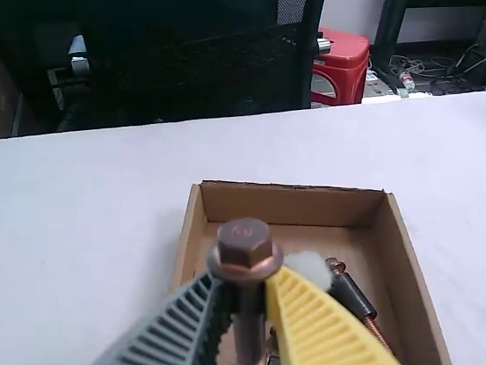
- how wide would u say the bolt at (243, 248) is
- 1.6 cm
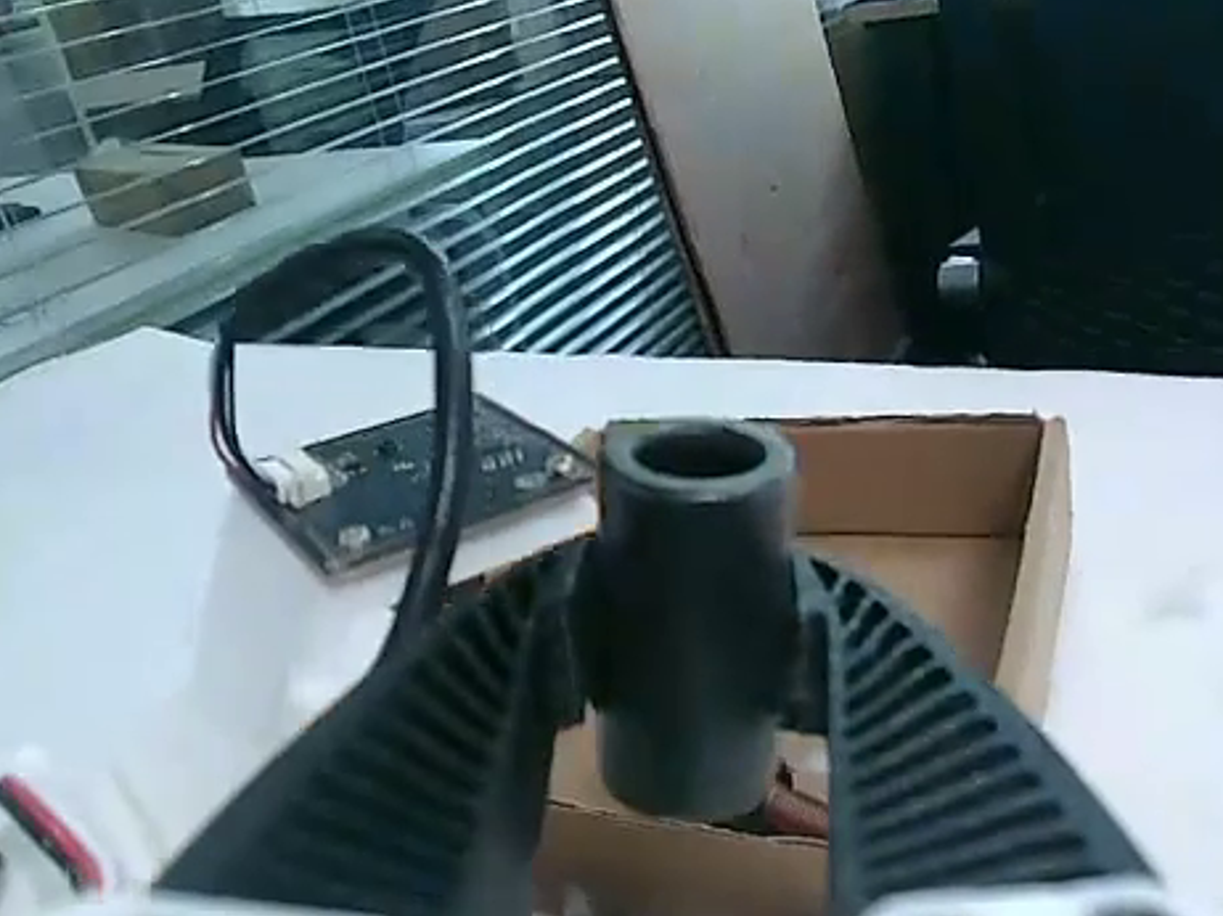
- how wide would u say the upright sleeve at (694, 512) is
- 2.2 cm
